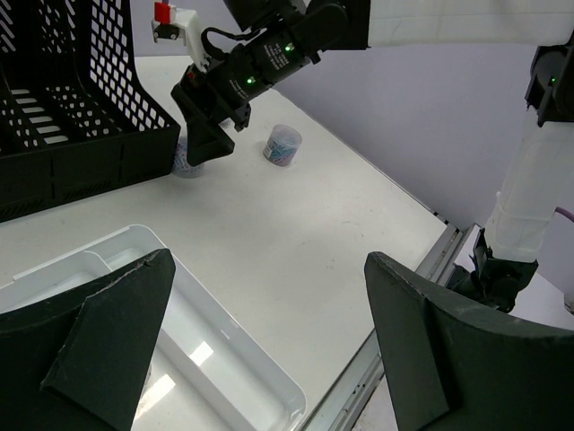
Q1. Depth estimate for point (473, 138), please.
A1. Approximately 0.727 metres.

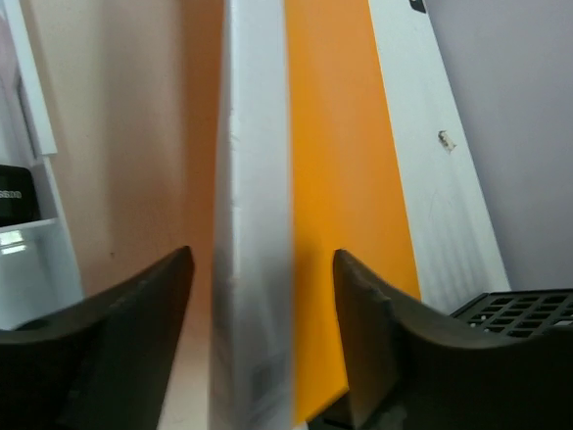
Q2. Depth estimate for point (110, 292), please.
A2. Approximately 0.098 metres.

